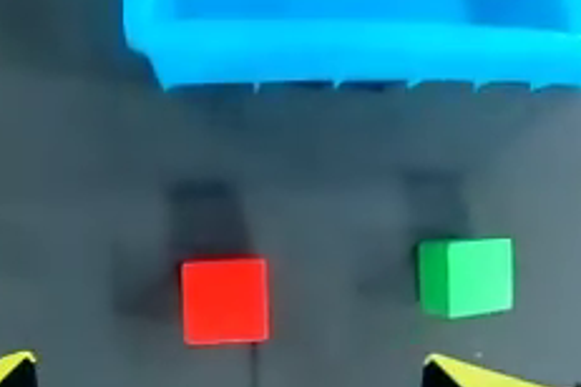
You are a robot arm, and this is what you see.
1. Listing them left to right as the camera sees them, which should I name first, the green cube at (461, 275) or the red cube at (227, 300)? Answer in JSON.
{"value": "the red cube"}
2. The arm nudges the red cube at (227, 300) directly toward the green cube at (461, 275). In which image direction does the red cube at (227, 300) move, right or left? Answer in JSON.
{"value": "right"}
